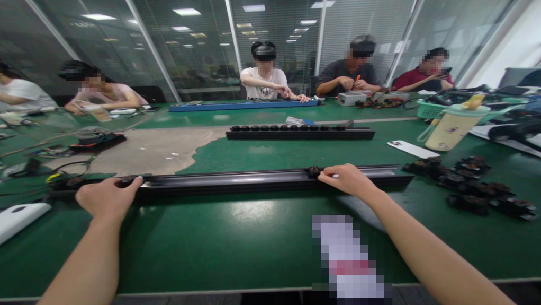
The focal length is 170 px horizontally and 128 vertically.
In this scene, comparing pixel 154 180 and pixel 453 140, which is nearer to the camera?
pixel 154 180

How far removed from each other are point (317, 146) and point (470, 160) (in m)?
0.439

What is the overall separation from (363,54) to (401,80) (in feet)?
3.190

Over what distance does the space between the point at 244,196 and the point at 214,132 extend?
57.1 cm

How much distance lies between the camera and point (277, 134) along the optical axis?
729 mm

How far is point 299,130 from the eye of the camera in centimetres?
71.7

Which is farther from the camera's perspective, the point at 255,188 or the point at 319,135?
the point at 319,135

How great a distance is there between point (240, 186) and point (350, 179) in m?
0.266

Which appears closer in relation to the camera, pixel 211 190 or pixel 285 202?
pixel 285 202

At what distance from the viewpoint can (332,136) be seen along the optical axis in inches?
28.00

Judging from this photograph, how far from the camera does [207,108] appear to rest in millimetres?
1256

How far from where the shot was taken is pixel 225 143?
72.3cm

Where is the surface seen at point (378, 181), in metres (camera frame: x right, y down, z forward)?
(0.320, 0.114, 0.473)

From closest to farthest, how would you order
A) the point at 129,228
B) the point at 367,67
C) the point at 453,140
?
the point at 129,228 < the point at 453,140 < the point at 367,67

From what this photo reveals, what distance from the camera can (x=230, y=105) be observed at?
48.64 inches

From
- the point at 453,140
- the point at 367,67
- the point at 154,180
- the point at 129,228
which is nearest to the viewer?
the point at 129,228

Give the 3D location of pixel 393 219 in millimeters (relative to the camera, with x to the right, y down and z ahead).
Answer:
(201, 145, 253)

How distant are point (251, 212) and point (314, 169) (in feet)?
0.648

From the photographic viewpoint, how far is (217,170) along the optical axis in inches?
20.65

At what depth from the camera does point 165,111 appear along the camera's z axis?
136.8cm

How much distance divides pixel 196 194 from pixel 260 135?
0.421 metres

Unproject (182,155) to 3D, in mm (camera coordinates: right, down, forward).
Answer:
(-328, 17, 631)

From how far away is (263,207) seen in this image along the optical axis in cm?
36.9
